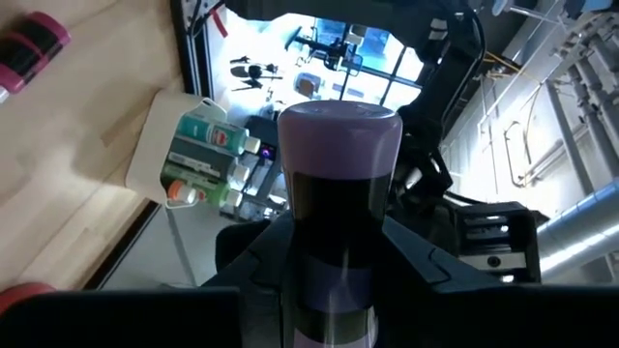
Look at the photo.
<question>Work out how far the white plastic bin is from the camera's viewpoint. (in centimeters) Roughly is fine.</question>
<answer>51 cm</answer>
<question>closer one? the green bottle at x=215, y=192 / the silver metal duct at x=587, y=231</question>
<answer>The green bottle</answer>
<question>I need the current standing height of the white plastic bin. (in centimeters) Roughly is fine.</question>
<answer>7 cm</answer>
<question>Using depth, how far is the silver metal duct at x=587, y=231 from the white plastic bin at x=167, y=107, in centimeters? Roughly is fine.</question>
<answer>244 cm</answer>
